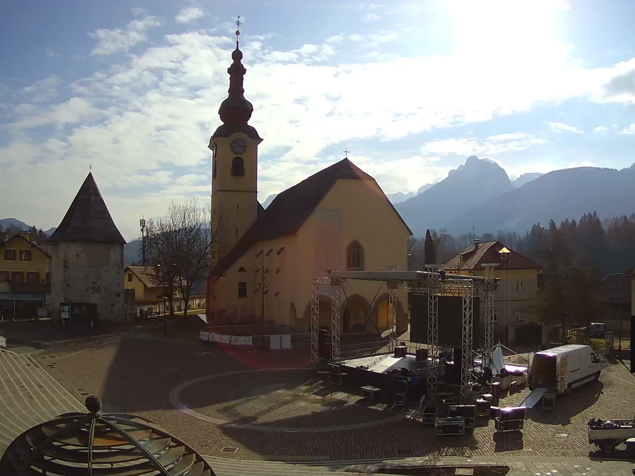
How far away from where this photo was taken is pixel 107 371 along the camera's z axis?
2539 centimetres

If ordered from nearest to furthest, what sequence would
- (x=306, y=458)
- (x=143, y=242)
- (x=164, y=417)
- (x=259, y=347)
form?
(x=306, y=458) → (x=164, y=417) → (x=259, y=347) → (x=143, y=242)

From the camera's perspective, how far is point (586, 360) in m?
22.2

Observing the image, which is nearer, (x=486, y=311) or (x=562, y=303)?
(x=486, y=311)

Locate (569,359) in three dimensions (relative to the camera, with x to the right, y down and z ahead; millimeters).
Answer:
(9517, 4592, 20920)

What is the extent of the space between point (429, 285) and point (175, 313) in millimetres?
41538

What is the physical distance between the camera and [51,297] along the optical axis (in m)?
42.8

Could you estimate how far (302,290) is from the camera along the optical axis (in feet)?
117

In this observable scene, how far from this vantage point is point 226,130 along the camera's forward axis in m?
46.8

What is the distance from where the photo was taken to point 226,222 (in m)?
48.0

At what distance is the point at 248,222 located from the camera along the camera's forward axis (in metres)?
48.4

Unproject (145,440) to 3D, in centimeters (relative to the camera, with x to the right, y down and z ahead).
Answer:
(-242, 285, 795)

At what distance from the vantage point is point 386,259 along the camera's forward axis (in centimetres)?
3767

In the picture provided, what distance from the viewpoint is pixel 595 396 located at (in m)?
20.7

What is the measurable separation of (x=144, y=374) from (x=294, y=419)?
9.65m

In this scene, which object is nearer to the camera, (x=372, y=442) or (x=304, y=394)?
(x=372, y=442)

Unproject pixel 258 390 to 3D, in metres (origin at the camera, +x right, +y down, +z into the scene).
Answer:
(-2.30, 5.98, 22.02)

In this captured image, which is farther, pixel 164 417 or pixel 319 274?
pixel 319 274

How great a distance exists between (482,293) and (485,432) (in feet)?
37.2

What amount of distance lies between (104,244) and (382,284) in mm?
21346

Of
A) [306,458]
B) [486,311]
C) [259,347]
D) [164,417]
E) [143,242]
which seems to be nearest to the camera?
[306,458]

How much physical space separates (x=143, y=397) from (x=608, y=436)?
50.8 feet

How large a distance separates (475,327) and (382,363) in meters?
4.57
